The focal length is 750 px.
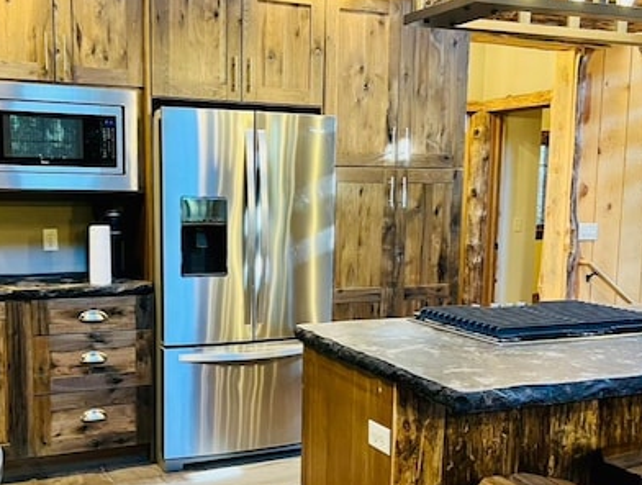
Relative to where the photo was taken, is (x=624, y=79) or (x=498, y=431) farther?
(x=624, y=79)

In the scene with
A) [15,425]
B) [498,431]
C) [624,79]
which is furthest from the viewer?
[624,79]

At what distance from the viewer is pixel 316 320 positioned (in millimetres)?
3874

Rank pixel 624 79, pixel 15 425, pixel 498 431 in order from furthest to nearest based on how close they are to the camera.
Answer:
1. pixel 624 79
2. pixel 15 425
3. pixel 498 431

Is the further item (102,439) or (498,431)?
(102,439)

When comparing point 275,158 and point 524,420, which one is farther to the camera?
point 275,158

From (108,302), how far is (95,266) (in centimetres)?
20

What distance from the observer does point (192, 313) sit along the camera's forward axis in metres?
3.58

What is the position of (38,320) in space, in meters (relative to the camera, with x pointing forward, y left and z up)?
(3.39, 1.31, -0.36)

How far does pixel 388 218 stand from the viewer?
164 inches

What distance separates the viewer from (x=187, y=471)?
3.62 meters

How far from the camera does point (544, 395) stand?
1814mm

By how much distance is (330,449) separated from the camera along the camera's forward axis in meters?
2.39

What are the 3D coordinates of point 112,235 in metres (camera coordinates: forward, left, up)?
(3.78, 1.07, 0.04)

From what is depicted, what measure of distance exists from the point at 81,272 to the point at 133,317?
58 centimetres

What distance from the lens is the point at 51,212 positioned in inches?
154

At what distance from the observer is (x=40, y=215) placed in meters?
3.89

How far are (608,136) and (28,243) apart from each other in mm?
3684

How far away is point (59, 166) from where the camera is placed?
11.5 ft

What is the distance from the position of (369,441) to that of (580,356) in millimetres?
647

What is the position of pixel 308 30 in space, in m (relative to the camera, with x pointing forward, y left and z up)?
(3.94, 0.07, 1.10)

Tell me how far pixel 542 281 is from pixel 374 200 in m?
1.80

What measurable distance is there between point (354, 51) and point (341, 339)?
2189mm
